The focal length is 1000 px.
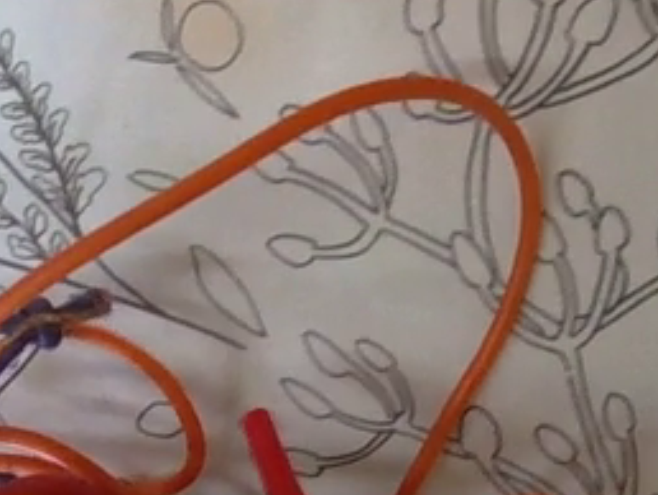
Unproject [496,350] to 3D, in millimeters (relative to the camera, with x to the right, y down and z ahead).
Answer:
(16, 10, 97)

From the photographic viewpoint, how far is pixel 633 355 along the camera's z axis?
0.09m

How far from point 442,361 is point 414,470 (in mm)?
12

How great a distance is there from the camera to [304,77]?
9.6 cm

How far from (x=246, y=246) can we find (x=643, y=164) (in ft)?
0.13

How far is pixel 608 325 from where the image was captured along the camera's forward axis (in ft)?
0.30

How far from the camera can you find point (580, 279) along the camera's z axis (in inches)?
3.66

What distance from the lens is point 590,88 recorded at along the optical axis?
0.293 feet

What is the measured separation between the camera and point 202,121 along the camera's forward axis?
0.329 ft

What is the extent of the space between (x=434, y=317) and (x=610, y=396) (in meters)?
0.02

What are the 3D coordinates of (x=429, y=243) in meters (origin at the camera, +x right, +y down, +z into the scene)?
(0.010, 0.000, 0.096)

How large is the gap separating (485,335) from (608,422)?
0.57 inches

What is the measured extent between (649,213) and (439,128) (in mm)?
21

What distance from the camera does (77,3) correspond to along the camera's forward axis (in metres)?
0.10

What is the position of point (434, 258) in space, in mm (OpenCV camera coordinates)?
(10, 1, 97)

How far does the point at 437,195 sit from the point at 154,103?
3.0 cm

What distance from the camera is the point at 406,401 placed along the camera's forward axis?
0.10m

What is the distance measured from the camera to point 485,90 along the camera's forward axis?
92 millimetres
